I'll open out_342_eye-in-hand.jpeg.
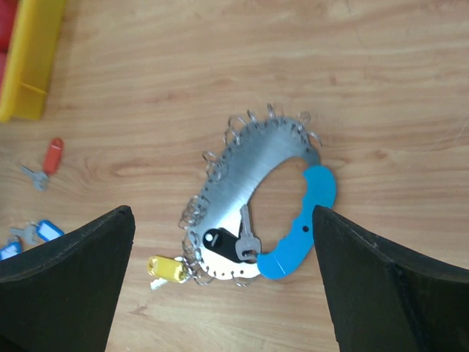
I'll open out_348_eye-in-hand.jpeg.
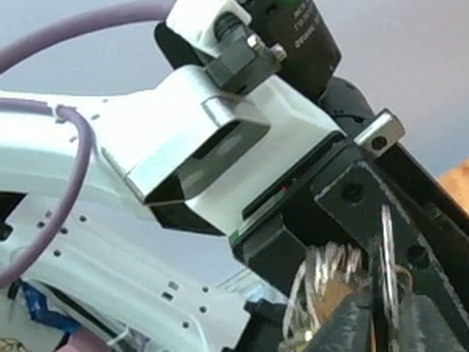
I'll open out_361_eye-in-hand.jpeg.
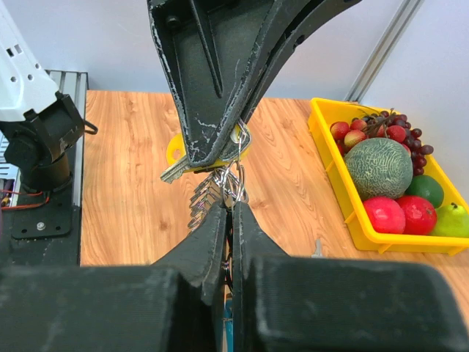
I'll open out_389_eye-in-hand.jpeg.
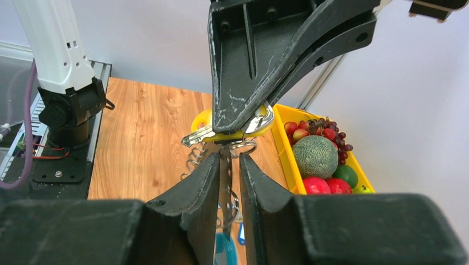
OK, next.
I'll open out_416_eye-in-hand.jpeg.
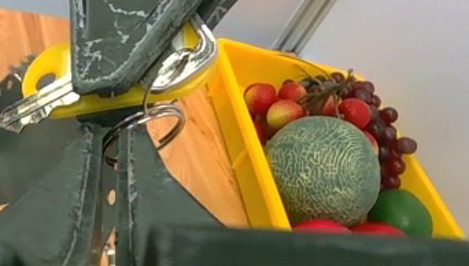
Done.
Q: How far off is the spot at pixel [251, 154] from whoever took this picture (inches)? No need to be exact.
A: About 26 inches.
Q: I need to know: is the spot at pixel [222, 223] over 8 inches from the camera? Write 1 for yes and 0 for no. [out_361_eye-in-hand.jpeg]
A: 0
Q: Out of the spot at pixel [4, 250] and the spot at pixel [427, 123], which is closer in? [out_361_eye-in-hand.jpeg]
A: The spot at pixel [4, 250].
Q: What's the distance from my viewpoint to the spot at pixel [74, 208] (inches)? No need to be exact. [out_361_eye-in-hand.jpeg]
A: About 18 inches.
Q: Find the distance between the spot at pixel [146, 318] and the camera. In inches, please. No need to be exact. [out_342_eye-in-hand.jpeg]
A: About 13 inches.
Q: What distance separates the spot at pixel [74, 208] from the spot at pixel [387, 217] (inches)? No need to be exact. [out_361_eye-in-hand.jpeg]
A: About 19 inches.
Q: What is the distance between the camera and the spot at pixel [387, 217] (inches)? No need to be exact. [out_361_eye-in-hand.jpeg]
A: About 20 inches.
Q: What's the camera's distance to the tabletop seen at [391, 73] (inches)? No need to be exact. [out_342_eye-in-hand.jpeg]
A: About 12 inches.
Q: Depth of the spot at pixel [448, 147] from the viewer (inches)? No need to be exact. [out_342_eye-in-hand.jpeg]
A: About 11 inches.
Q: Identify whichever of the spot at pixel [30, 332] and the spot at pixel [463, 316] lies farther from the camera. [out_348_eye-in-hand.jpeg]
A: The spot at pixel [30, 332].
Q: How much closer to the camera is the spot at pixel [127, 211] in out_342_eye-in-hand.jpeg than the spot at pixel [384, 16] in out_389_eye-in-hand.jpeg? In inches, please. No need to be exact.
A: 23 inches.
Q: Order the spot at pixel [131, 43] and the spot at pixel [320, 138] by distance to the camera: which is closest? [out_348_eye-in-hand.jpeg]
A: The spot at pixel [320, 138].
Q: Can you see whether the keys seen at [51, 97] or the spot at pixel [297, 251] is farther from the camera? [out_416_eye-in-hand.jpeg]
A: The keys seen at [51, 97].
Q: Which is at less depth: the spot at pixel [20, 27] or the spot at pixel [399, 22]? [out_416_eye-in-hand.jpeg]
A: The spot at pixel [20, 27].
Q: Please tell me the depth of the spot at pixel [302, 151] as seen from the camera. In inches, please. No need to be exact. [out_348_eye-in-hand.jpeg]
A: About 10 inches.
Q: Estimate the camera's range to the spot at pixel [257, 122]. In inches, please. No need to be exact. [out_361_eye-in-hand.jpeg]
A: About 28 inches.
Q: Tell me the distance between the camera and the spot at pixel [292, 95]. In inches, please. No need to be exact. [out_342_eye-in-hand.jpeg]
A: About 12 inches.
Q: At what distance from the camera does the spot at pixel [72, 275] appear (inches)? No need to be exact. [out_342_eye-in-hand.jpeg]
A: About 3 inches.
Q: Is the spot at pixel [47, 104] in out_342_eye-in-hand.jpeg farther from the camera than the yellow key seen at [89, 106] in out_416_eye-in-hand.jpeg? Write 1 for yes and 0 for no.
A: 1
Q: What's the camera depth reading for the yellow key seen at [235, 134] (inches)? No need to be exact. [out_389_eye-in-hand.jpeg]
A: About 5 inches.
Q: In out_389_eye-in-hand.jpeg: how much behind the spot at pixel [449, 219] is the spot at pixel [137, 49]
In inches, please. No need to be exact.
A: About 6 inches.
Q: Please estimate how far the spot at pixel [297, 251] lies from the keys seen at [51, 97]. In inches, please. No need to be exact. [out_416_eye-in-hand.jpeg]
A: About 4 inches.
